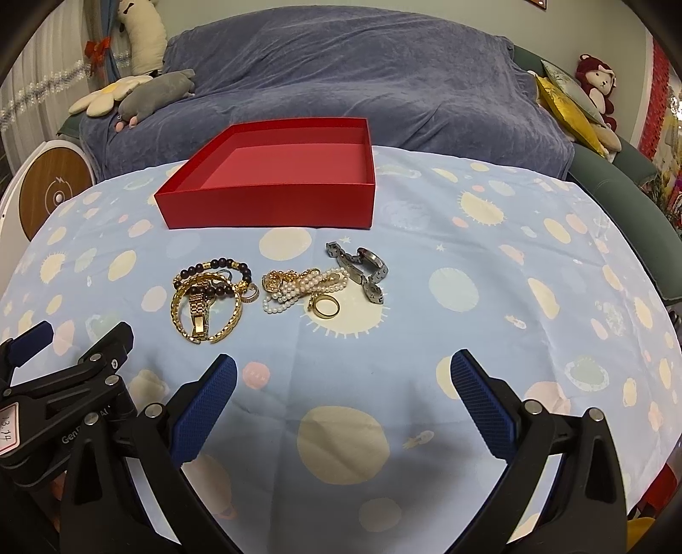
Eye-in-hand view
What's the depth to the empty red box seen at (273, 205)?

24.0 cm

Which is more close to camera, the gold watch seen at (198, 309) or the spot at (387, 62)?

the gold watch seen at (198, 309)

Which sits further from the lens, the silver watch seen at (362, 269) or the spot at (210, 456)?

the silver watch seen at (362, 269)

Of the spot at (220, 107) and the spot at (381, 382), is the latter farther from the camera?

no

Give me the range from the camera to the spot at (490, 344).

17.5 cm

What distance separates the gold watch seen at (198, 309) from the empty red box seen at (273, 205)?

12.0 cm

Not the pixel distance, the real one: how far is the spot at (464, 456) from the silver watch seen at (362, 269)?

16.7 cm

